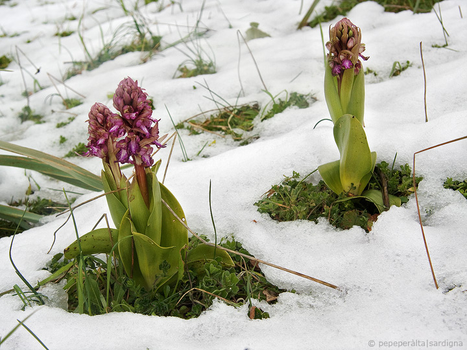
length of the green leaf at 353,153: 12.0 cm.
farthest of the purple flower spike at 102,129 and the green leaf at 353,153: The green leaf.
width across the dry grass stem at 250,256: 0.4 cm.
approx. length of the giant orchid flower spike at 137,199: 27.4 cm.
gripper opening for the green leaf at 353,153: 4.4 cm.
